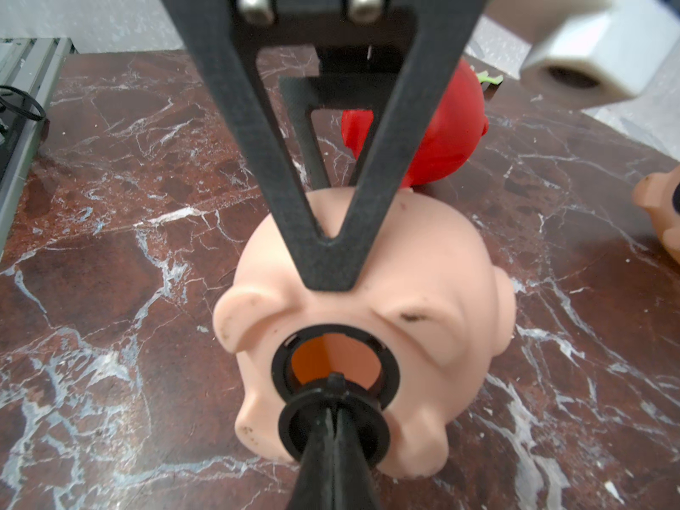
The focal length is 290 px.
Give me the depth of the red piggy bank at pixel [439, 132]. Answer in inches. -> approximately 8.7 in
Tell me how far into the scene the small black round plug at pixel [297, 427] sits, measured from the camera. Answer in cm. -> approximately 9.1 cm
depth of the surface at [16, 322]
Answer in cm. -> approximately 16.2 cm
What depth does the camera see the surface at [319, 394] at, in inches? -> approximately 3.4 in
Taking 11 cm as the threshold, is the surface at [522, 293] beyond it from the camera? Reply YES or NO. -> YES
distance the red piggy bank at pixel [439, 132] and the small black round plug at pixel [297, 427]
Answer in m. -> approximately 0.208 m
